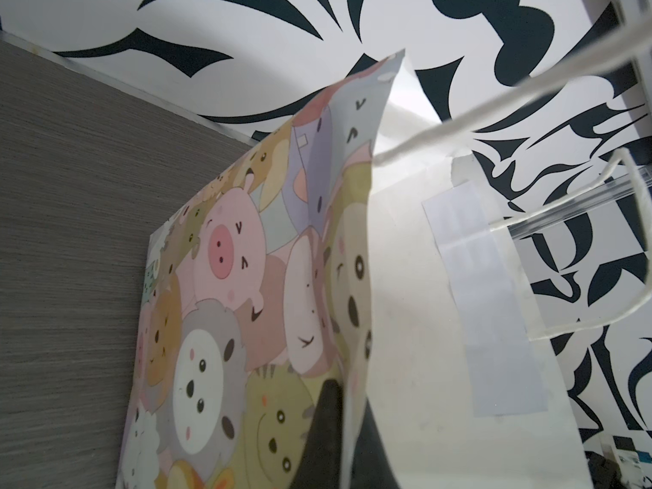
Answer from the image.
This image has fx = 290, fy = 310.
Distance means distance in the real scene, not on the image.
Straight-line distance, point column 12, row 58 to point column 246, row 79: 215 mm.
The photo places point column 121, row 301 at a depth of 261 mm.
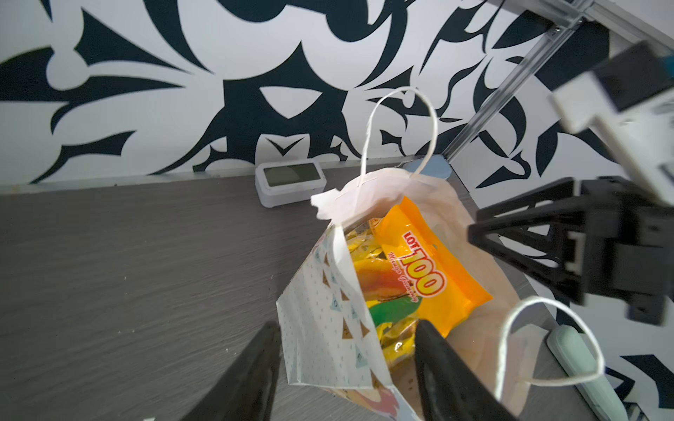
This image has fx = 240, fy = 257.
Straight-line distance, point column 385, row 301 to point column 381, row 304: 5 mm.
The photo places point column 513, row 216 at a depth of 181 mm.
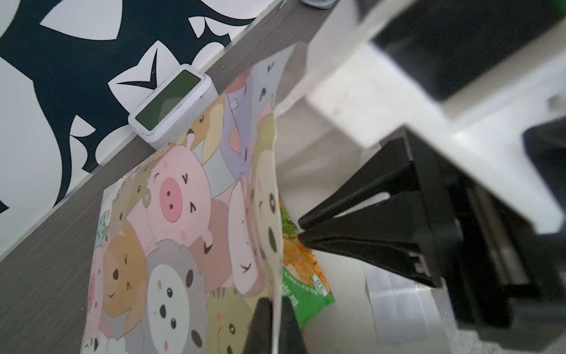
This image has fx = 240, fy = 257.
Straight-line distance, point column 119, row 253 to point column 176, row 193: 90 mm.
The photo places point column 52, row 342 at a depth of 290 mm.
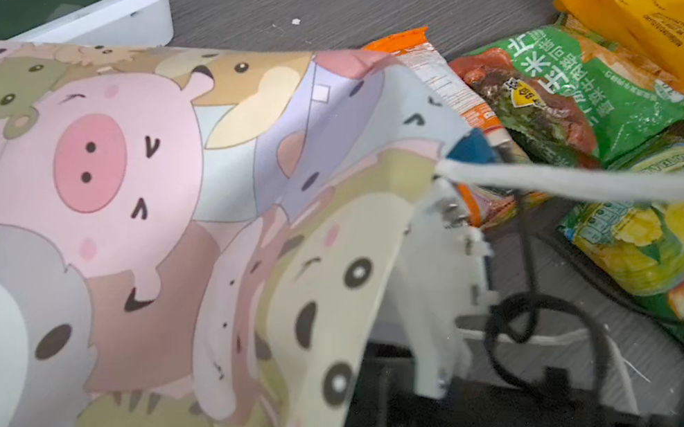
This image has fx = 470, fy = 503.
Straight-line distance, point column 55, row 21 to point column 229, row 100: 227 mm.
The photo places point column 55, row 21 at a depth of 286 mm.
